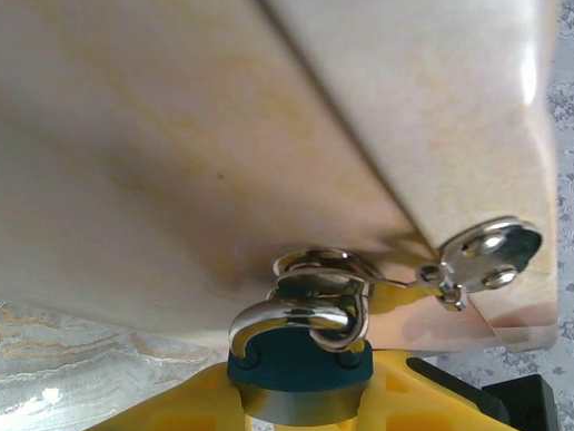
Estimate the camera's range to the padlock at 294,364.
I'd estimate 75 millimetres.
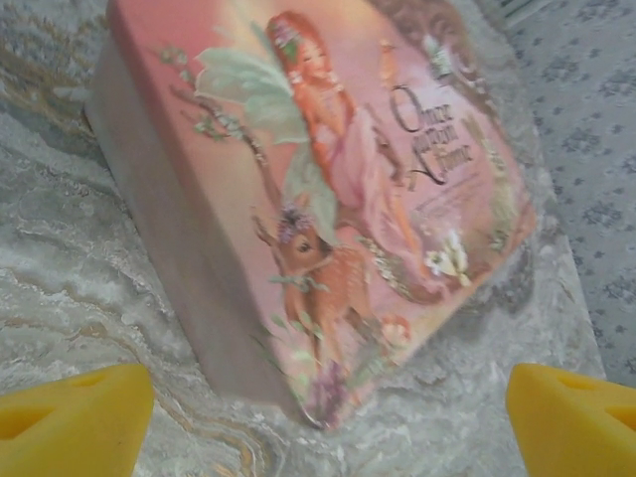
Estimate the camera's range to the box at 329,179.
I'd estimate 166 millimetres.
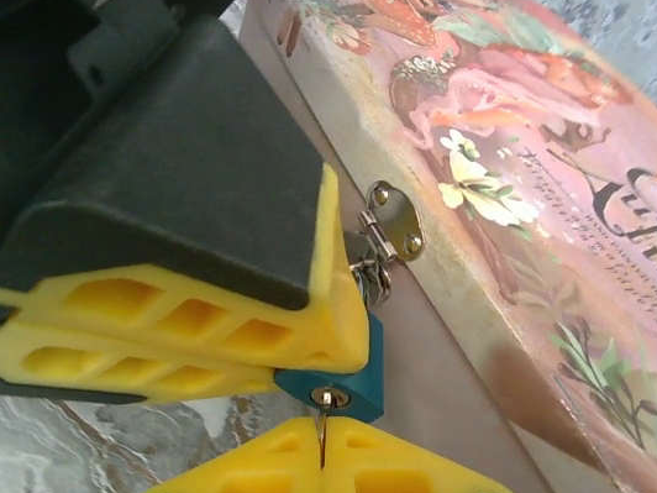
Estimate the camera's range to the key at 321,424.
I'd estimate 86 millimetres.
